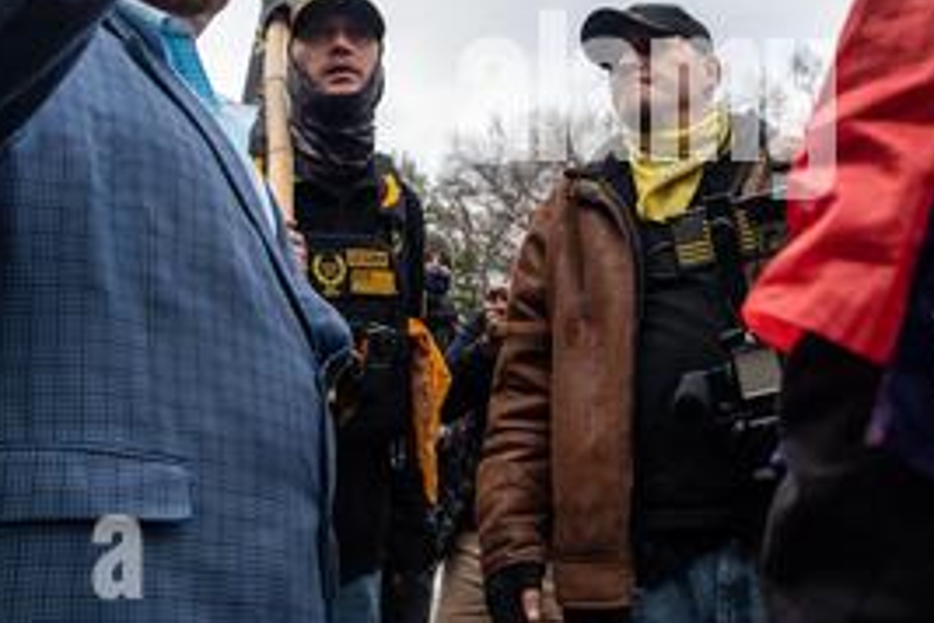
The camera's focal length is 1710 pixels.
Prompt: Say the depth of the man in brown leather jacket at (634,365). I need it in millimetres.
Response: 2900 millimetres

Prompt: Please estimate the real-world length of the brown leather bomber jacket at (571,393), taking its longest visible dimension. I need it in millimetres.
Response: 754 millimetres

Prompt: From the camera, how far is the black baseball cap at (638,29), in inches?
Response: 130.1 inches

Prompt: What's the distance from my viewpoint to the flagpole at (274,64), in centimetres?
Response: 376.5 centimetres

